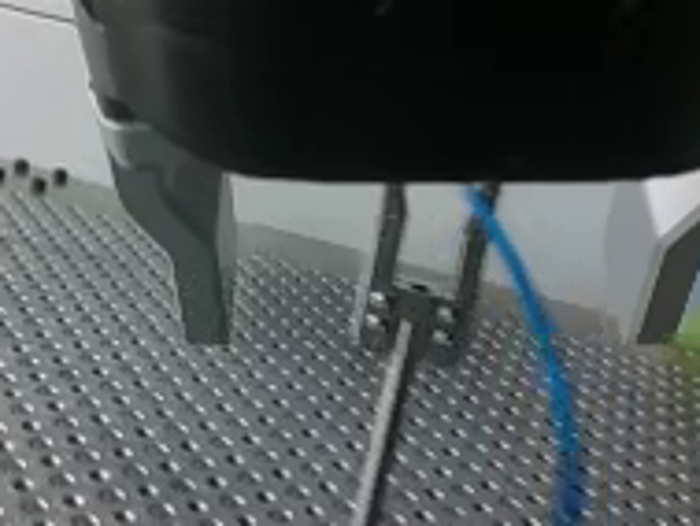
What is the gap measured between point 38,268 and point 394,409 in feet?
1.097

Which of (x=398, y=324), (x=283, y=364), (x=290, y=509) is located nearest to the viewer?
(x=398, y=324)

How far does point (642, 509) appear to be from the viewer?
0.476 metres

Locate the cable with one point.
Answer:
(564, 431)

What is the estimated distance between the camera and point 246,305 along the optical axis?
1.990 ft

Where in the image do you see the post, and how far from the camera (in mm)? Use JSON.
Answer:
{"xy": [368, 483], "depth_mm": 333}

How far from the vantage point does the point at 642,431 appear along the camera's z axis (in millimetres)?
549

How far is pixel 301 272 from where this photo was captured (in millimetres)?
676

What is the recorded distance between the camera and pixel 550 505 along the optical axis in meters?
0.463

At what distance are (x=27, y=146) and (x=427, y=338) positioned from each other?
1064mm

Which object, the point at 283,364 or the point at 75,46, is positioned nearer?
the point at 283,364

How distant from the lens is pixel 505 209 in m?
1.173

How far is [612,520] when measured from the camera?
1.515ft

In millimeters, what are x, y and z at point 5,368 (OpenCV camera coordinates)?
(-150, 46, 489)

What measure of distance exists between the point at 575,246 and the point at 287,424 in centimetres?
73.0

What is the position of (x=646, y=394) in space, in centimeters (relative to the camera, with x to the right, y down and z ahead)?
(15.6, 6.9, 59.5)

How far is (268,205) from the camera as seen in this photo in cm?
124.9

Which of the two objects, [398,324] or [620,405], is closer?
[398,324]

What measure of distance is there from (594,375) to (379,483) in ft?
0.990
